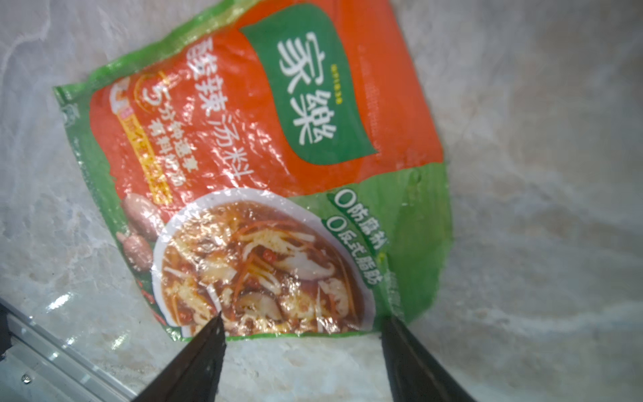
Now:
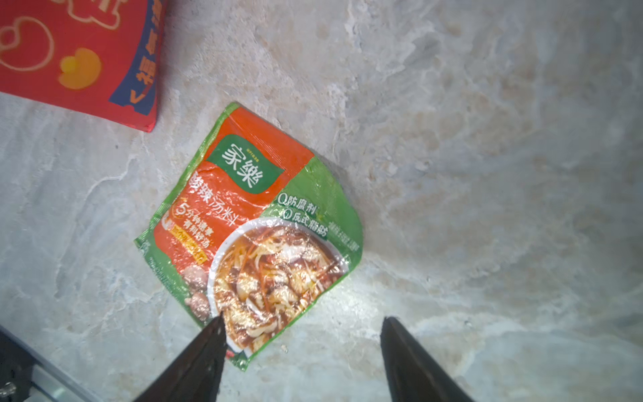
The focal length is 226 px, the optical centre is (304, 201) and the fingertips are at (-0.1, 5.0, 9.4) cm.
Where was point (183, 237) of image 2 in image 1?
[141, 146]
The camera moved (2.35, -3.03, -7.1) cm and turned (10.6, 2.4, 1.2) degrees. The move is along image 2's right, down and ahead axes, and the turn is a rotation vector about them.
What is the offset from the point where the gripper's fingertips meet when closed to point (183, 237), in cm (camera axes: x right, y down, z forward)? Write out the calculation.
Match in image 1: (141, 146)
Lens distortion: small, but non-square pixels can throw off triangulation
Depth ≈ 16.1 cm
Right of the camera ≈ -8.6 cm
Down from the camera ≈ 2.4 cm
Offset = (right, down, depth) − fingertips = (-8.6, 2.4, 16.1) − (-0.1, 5.0, 9.4) = (-8.5, -2.6, 6.7) cm
Would the fingertips close on that exact spot? no
